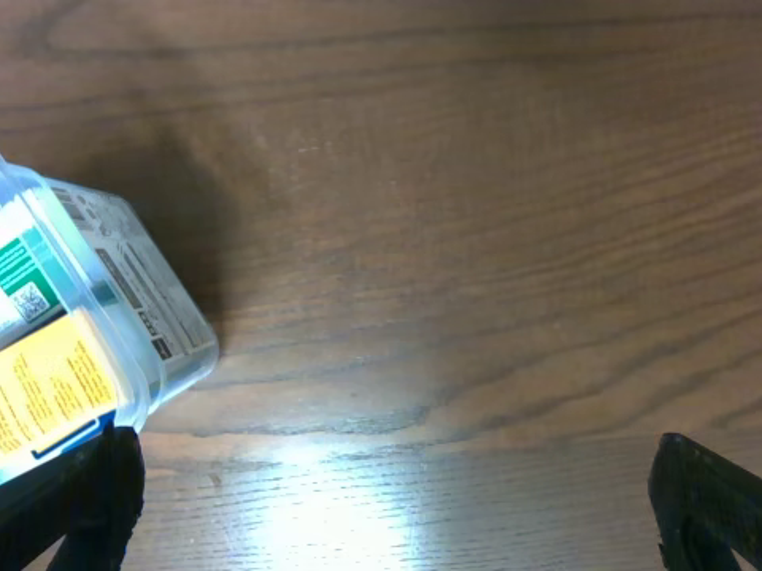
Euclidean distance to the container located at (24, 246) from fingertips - 179 mm
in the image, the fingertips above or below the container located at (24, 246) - below
